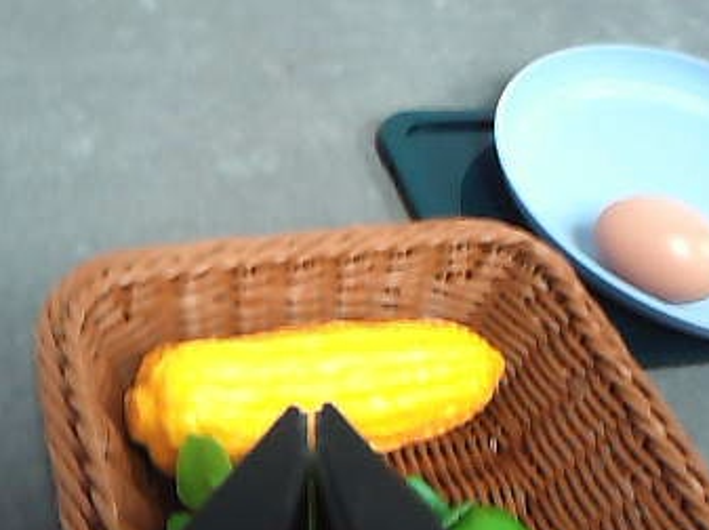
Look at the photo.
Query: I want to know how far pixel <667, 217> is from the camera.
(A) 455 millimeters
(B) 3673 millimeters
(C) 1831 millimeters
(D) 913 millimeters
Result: (A)
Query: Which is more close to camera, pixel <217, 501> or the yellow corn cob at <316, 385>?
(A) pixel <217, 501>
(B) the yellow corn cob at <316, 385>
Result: (A)
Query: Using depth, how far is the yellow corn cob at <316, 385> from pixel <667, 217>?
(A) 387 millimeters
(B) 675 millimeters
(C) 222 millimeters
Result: (C)
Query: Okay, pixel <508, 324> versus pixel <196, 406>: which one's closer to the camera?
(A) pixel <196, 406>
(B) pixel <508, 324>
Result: (A)
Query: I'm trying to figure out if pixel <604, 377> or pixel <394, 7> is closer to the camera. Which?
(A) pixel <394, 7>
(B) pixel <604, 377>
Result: (B)
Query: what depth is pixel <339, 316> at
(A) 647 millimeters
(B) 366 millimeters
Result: (B)
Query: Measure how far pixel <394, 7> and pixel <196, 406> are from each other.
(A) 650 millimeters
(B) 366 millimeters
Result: (B)
